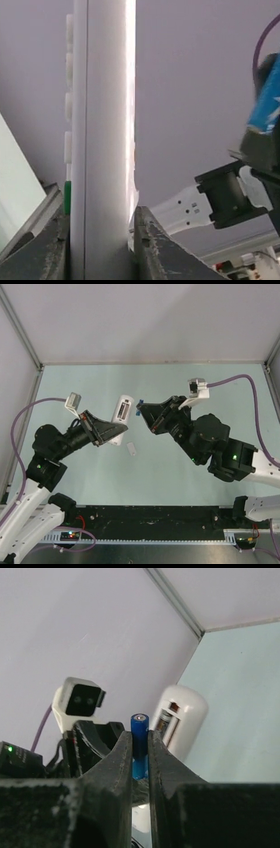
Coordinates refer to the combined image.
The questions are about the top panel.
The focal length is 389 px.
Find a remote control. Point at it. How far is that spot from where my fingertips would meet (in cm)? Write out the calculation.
Where the fingertips would meet: at (107, 213), depth: about 14.9 cm
Remote control: at (101, 117), depth: about 10.4 cm
Ahead = object depth - fingertip depth = 10.4 - 14.9 = -4.5 cm
Right of the fingertips: about -0.1 cm
Down from the fingertips: about -3.1 cm
Distance = sqrt(ahead^2 + right^2 + down^2) = sqrt((-4.5)^2 + (-0.1)^2 + (-3.1)^2) = 5.5 cm
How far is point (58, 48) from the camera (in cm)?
81.1
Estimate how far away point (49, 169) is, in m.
0.897
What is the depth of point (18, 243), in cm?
67.8
